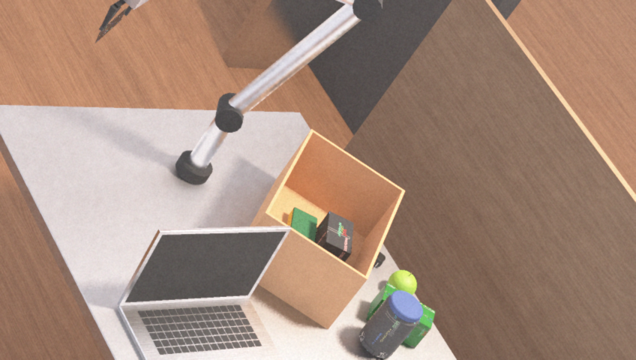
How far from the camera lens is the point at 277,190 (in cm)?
368.2

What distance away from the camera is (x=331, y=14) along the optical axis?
17.920ft

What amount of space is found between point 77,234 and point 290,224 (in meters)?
0.562

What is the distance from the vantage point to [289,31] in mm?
5427

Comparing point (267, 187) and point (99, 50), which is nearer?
point (267, 187)

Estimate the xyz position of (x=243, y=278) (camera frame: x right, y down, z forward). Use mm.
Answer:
(-157, 207, 3545)

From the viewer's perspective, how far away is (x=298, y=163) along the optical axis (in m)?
3.944

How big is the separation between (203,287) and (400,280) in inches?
22.15

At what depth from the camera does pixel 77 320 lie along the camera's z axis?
425.4cm

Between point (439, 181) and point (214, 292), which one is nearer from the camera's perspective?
point (214, 292)

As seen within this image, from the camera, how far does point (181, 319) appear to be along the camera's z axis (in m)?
3.449

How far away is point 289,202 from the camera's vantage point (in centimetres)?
394.2

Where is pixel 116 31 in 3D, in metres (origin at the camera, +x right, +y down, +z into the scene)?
(-0.625, -0.459, 5.241)

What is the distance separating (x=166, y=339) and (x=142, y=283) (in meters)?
0.123

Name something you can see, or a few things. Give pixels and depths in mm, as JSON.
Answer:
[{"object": "box", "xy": [335, 235], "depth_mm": 3805}, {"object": "laptop", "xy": [201, 294], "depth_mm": 3506}]

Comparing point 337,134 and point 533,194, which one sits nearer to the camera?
point 533,194

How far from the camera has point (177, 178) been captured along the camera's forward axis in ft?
12.455

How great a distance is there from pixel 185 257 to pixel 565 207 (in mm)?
1015
